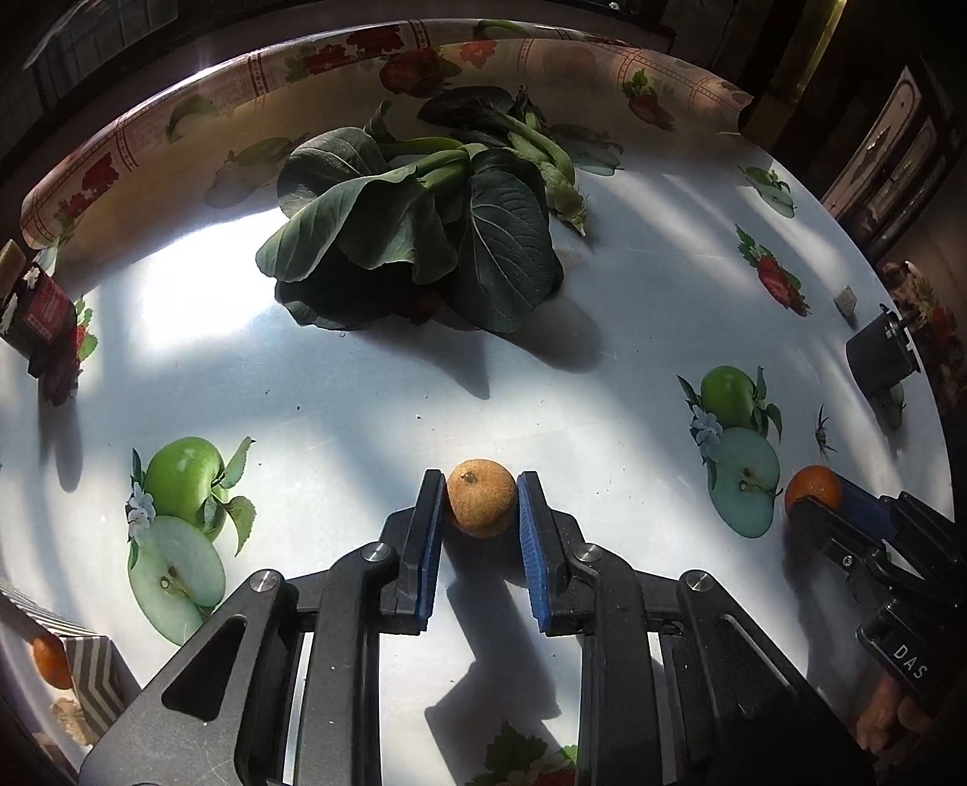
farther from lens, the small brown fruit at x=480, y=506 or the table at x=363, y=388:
table
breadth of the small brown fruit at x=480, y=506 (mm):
21
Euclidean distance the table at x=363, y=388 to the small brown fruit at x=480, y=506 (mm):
69
